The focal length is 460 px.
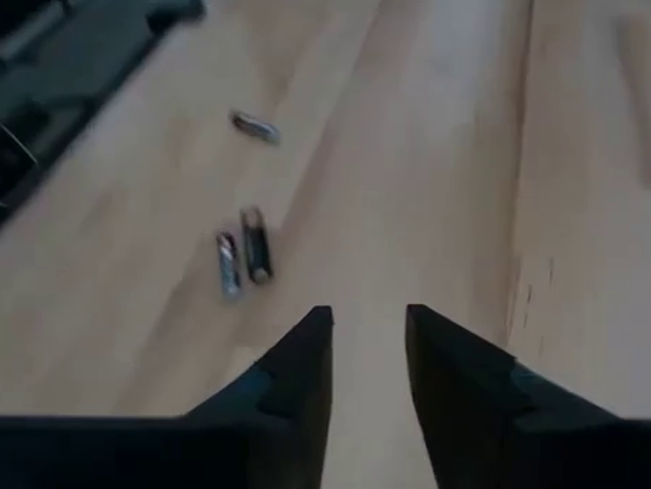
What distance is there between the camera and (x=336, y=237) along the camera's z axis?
10.89 inches

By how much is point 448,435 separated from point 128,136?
13.83 inches

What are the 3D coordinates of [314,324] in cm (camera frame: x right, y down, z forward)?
(-0.2, 1.6, 9.4)

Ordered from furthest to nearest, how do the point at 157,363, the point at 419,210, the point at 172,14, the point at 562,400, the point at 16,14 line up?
the point at 16,14
the point at 172,14
the point at 419,210
the point at 157,363
the point at 562,400

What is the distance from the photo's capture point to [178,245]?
286 mm

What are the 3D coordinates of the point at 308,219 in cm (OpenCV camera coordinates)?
(-1.1, -1.6, 28.8)

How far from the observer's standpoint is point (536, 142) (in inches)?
12.08

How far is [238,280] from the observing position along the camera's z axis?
0.864 ft

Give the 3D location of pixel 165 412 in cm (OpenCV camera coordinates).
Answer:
(-7.9, 8.3, 22.4)

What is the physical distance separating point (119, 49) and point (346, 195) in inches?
11.96

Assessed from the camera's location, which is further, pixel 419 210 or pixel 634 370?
pixel 419 210

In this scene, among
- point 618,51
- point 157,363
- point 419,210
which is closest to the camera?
point 157,363

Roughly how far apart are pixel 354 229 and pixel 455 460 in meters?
0.209

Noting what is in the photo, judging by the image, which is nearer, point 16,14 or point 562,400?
point 562,400

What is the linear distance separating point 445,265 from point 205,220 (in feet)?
0.504

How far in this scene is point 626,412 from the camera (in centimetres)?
20.3

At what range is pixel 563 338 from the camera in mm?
226

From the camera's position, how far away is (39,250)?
0.973 ft

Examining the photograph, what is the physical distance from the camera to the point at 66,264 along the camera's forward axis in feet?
0.941

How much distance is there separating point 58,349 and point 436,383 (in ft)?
0.789

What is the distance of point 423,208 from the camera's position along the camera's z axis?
0.932 ft

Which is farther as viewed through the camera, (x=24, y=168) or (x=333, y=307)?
(x=24, y=168)

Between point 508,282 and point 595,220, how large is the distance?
7.0cm
